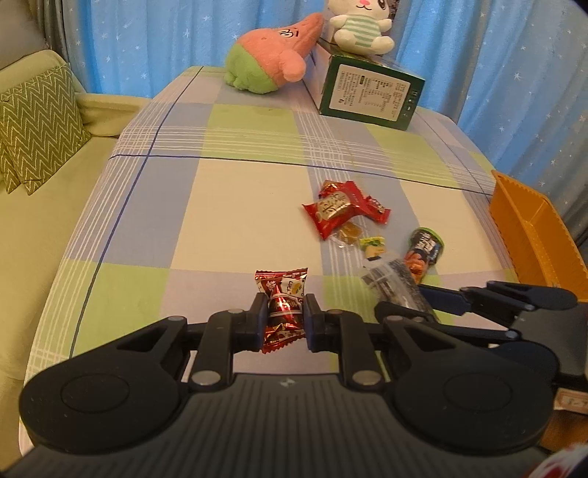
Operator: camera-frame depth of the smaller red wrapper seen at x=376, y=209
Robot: I'd estimate 31.7 centimeters.
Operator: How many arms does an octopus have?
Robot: An octopus has eight arms.
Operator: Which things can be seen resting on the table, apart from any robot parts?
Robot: Plush toys, a box, wrapped snacks, an orange bin
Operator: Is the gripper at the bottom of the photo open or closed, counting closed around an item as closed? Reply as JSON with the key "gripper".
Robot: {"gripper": "closed"}
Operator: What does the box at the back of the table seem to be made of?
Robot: It seems to be made of cardboard.
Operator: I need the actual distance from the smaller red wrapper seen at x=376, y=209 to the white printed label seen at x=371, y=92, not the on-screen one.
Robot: Approximately 28.5 centimeters.
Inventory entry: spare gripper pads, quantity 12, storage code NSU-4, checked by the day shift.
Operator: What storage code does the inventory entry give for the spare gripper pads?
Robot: NSU-4
